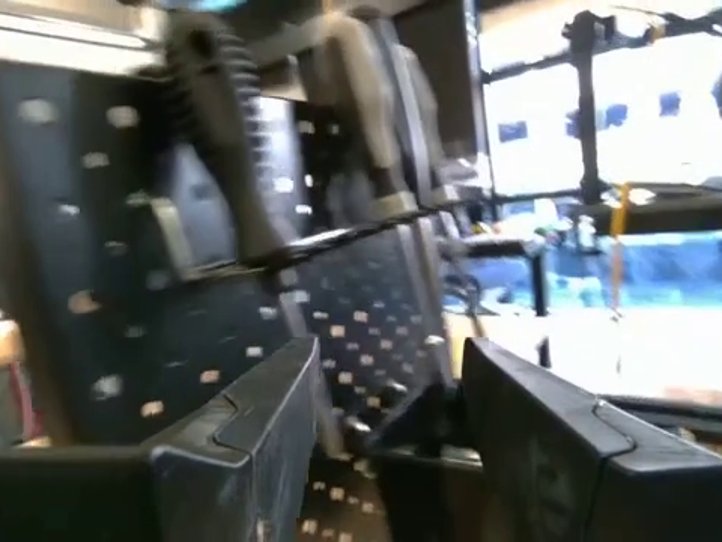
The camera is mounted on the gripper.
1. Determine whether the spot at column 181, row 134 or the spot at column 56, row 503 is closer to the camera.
spot at column 56, row 503
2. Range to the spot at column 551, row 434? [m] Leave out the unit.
0.068
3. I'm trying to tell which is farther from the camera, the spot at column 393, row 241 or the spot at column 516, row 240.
spot at column 516, row 240
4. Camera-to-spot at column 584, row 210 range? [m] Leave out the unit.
1.071
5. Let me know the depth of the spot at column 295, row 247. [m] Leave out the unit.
0.166
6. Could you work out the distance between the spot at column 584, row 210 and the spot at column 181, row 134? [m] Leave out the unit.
1.059
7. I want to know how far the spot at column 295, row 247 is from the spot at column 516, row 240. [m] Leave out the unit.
2.051
